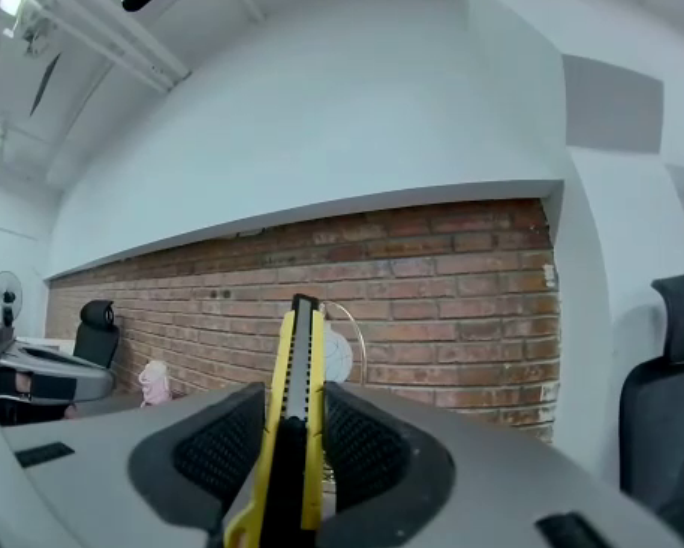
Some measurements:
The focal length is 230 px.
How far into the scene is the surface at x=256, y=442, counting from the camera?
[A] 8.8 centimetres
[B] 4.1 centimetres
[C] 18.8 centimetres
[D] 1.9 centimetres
A
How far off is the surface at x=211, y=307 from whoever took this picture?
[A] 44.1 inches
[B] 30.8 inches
B
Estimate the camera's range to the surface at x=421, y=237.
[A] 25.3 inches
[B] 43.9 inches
A
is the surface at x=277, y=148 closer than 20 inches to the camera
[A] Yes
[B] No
B
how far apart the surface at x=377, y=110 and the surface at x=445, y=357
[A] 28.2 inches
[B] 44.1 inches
A
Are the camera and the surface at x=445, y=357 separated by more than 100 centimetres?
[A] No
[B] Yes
A
